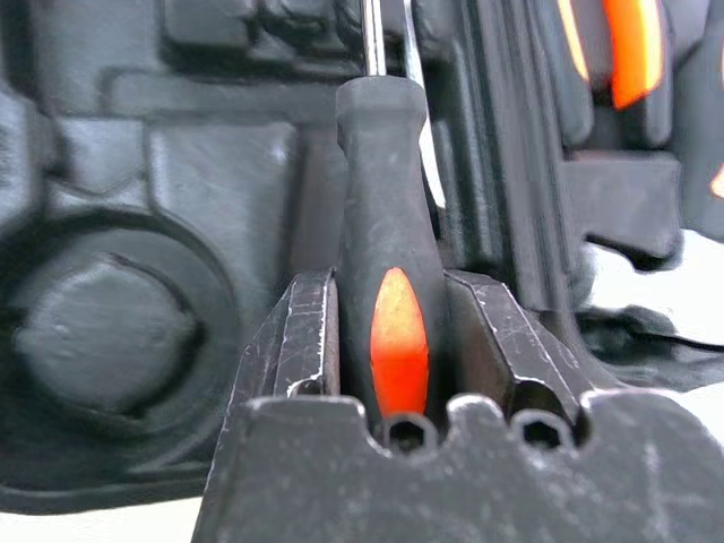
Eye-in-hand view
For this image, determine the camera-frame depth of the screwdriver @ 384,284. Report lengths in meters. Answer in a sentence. The z-distance from the camera to the screwdriver @ 384,284 is 0.080 meters.
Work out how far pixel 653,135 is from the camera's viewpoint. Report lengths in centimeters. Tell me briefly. The distance between the lens and pixel 653,135 is 14.4 centimeters.
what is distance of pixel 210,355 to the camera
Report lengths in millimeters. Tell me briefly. Looking through the camera, pixel 210,355 is about 99 millimeters away.
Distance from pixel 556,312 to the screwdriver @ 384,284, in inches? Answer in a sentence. In the real scene, the screwdriver @ 384,284 and pixel 556,312 are separated by 2.5 inches, point to point.
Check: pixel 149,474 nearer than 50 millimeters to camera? No.
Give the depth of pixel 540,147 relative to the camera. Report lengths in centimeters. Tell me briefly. Pixel 540,147 has a depth from the camera of 12.6 centimeters.
